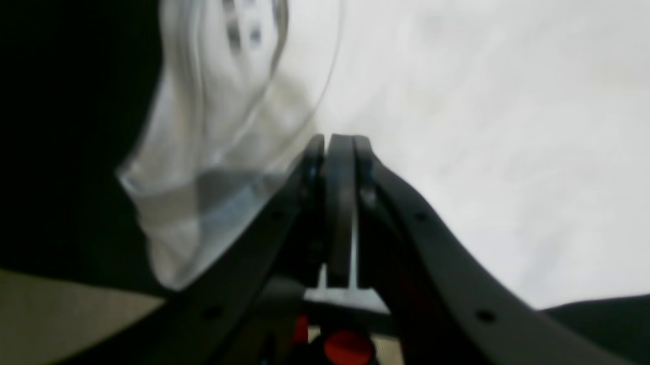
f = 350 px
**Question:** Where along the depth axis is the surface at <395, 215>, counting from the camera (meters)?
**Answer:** The camera is 0.081 meters from the surface at <395, 215>.

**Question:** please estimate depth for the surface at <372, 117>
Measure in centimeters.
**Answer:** 14.4 centimeters.

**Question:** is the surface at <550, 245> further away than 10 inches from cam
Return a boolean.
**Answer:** false

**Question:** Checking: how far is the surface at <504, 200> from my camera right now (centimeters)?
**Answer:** Roughly 15.6 centimeters from the viewpoint.

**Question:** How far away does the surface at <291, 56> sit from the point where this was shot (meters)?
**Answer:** The depth is 0.136 meters.

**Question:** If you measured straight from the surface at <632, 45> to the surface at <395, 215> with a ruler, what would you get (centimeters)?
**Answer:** My estimate is 14.8 centimeters.

